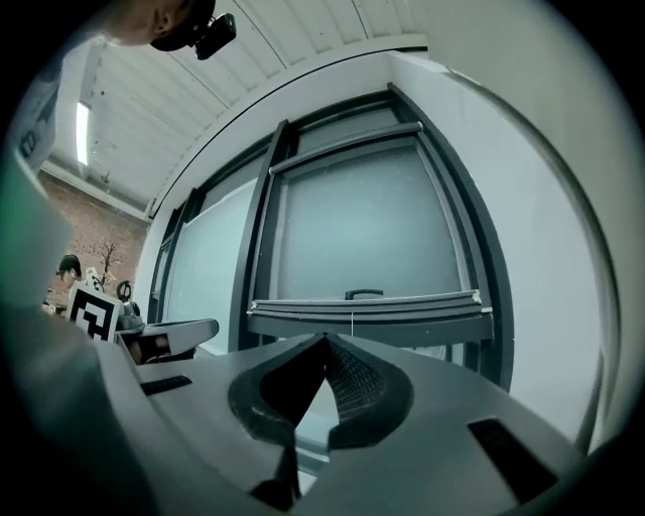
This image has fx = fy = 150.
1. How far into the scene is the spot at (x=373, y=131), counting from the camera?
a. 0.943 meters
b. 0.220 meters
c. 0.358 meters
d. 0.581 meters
d.
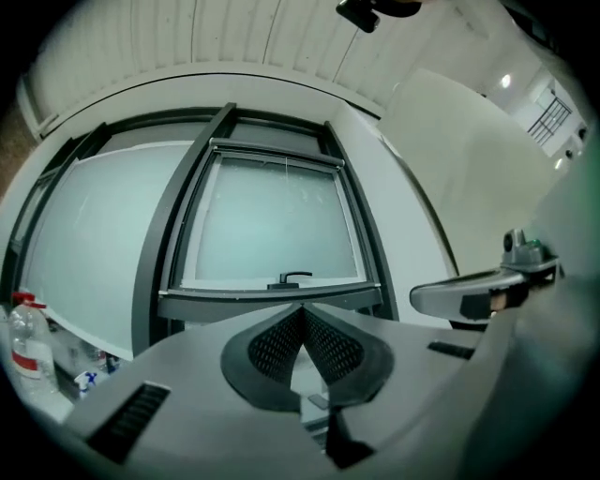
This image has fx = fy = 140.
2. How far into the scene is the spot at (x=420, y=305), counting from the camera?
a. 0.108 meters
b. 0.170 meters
a.
